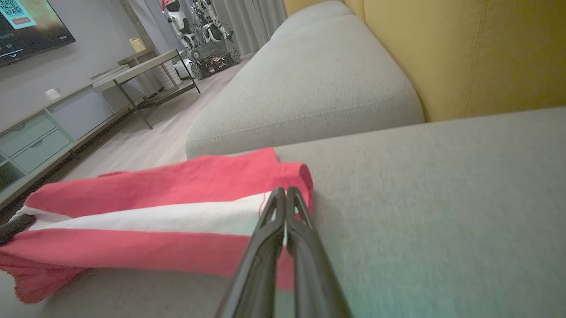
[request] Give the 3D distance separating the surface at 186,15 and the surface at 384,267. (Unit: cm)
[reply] 398.3
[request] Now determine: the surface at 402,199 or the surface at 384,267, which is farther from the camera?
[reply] surface at 402,199
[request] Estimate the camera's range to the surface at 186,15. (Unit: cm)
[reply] 301.5
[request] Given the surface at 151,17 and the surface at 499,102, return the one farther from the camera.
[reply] surface at 151,17
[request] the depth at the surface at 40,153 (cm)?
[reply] 158.2
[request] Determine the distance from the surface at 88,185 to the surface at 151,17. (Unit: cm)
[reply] 408.6
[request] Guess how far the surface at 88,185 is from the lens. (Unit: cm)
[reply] 22.0
